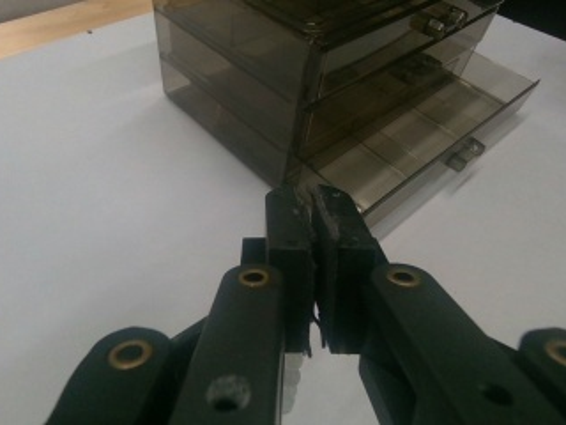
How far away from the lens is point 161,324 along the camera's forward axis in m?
0.185

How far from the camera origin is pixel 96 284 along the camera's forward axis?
0.637 ft

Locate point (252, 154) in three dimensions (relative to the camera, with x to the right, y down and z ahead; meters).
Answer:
(-0.020, -0.037, 0.247)

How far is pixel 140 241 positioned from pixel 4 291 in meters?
0.070

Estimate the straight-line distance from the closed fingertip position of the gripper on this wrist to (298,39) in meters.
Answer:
0.099

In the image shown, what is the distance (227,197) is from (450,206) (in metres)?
0.147

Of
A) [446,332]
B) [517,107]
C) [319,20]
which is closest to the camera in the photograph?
[446,332]

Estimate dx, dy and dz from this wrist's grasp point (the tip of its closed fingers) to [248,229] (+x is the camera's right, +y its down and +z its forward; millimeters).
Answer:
(-25, 8, 116)

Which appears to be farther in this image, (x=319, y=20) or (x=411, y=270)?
(x=319, y=20)

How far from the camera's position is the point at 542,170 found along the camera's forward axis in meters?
0.295

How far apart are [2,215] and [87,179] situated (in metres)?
0.050

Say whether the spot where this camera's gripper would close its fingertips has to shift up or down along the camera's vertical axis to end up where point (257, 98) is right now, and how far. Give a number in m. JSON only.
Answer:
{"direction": "up", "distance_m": 0.065}

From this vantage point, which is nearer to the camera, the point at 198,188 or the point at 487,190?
the point at 198,188

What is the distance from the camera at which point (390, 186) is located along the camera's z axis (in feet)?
0.859

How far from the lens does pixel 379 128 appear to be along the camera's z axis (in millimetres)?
298

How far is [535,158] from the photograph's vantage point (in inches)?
11.95

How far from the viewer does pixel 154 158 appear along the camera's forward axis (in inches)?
10.07

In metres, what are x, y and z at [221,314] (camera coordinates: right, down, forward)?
(-0.010, 0.017, 0.064)

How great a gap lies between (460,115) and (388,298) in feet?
0.991

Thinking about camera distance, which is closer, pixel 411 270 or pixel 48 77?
pixel 411 270

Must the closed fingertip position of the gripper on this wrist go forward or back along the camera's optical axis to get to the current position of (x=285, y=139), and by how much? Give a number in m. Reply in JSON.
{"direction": "forward", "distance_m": 0.100}

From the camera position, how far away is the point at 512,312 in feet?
0.703

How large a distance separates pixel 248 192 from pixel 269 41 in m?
0.094

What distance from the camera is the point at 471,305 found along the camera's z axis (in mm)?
214

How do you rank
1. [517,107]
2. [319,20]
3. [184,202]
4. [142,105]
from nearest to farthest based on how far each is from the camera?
[319,20] < [184,202] < [142,105] < [517,107]

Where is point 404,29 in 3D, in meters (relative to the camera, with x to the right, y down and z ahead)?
(0.067, -0.101, 0.215)

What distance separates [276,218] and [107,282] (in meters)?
0.143
